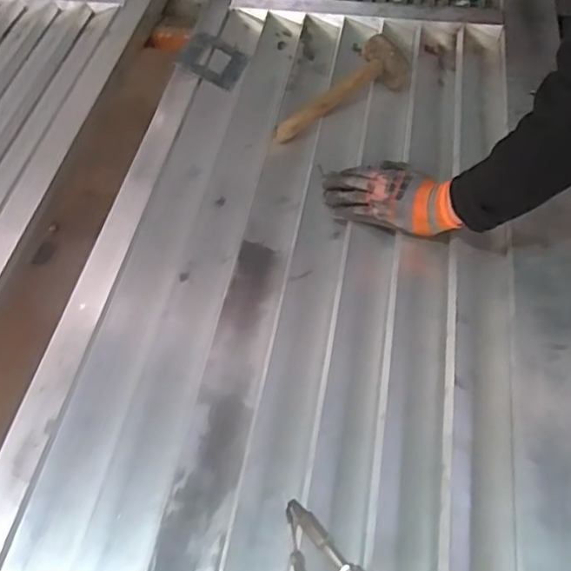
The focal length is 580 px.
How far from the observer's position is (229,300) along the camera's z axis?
0.785 m

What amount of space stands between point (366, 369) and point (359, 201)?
10.28 inches

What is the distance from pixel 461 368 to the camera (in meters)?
0.711

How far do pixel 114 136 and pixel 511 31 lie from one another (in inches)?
31.15

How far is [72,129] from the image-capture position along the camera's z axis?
3.357ft

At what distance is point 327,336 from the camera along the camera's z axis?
0.764 meters

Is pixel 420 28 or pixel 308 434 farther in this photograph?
pixel 420 28

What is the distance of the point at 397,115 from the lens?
1.015 meters

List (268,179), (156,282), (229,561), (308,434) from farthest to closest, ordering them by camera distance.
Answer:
(268,179), (156,282), (308,434), (229,561)

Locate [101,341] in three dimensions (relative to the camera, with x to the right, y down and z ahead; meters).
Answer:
(-0.239, 0.072, 0.754)

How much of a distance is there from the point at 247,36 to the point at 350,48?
0.210 metres

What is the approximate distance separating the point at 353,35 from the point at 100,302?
74.6 centimetres

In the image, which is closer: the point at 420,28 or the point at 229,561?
the point at 229,561

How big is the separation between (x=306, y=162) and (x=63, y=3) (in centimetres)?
74.6

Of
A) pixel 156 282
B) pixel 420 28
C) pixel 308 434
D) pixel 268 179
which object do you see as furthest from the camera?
pixel 420 28

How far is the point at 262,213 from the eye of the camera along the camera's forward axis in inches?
34.45

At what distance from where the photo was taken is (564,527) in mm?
596

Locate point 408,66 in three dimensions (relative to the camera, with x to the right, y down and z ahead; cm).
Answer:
(22.9, -40.7, 108.4)

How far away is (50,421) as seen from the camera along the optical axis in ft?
2.264

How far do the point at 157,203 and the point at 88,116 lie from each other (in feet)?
0.876

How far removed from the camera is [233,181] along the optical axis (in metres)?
0.936

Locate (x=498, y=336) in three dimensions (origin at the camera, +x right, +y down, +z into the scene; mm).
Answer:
(275, 66, 749)
